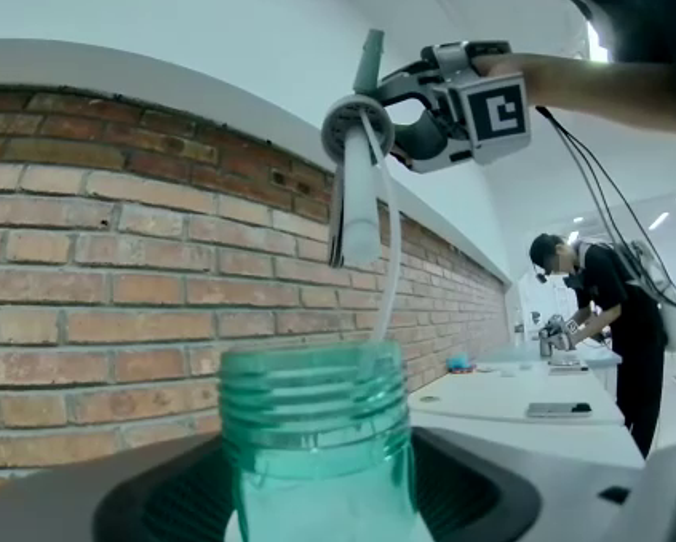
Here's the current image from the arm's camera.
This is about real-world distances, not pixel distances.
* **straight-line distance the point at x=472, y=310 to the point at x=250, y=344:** 1.506 meters.
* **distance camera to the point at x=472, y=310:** 1.482 meters.
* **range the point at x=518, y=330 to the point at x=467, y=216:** 2.003 meters.
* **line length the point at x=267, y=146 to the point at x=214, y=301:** 0.412 meters.
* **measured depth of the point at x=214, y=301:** 0.392 meters.
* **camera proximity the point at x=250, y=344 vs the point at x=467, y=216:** The point at x=250, y=344.
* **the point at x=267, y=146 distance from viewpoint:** 0.576 meters.
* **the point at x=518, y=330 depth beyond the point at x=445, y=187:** 1.303 meters.
